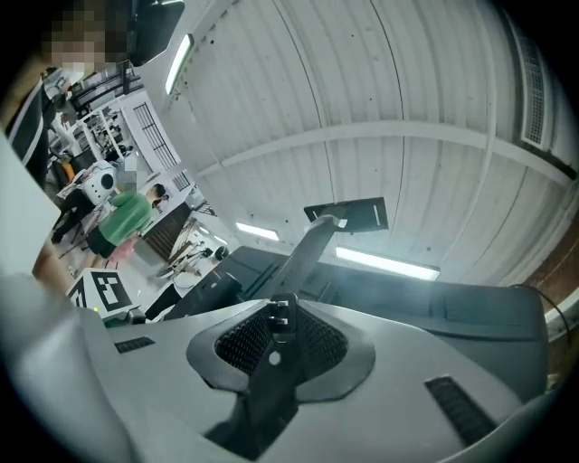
Prompt: Need the closer of pixel (196,161) and pixel (203,205) to the camera.
Response: pixel (196,161)

Prompt: camera distance: pixel (170,205) less than pixel (290,201)? Return a boolean.
Response: false

Prompt: Given 230 cm, is pixel (278,162) nearer the camera than that? Return a boolean.
Response: true

Prompt: In this photo, does pixel (410,200) lie less than 300 cm from the point the shot was taken from? Return a boolean.
Response: true

Prompt: From where this photo was taken, how far away is pixel (166,168)? A rough figure will do.
Response: 375 cm

